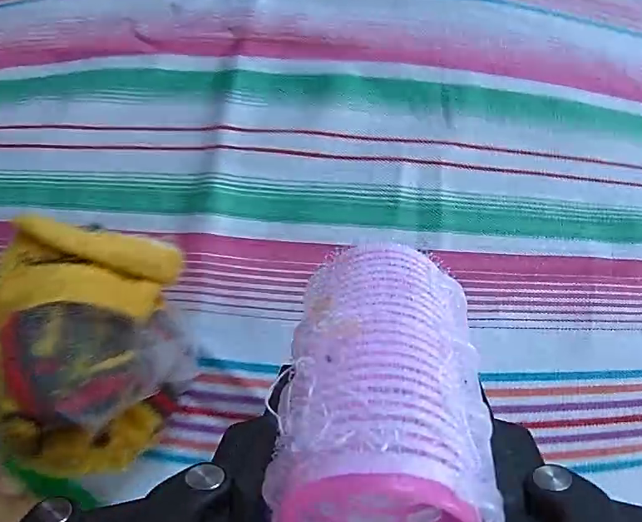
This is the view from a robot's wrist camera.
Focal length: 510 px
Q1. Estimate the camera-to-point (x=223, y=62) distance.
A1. roughly 7.1 inches

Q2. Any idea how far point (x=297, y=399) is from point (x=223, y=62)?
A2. roughly 5.6 inches

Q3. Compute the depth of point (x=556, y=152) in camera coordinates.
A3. roughly 6.6 inches

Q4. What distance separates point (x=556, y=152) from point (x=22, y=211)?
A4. roughly 7.7 inches

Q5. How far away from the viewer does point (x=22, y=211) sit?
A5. roughly 6.5 inches

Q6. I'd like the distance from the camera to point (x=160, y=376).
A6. roughly 5.0 inches

